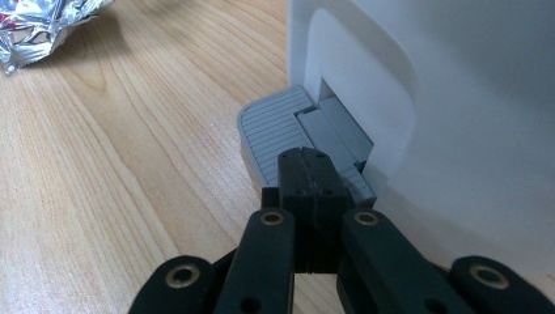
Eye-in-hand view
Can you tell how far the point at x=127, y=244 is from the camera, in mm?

113 mm.

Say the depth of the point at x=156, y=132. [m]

0.148 m.

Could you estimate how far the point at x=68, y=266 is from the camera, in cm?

10.8 cm.

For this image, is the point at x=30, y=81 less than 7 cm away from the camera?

No.

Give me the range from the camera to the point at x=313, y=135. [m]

0.107 m.

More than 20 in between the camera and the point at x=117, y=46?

No.

